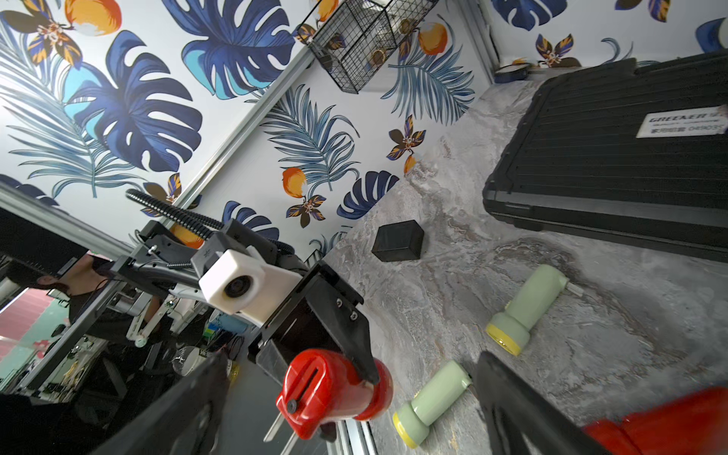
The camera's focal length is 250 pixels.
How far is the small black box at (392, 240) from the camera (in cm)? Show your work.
Physical span ≈ 11.3 cm
Edge pixels: (374, 242), (423, 239)
Apparent span = √((423 − 374)² + (242 − 239)²) = 49 px
Distance from the camera = focal length × physical span ÷ apparent span = 250 × 11.3 ÷ 49 = 57.7 cm
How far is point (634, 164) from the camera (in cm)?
31.1
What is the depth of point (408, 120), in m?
0.770
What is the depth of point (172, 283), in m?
0.432
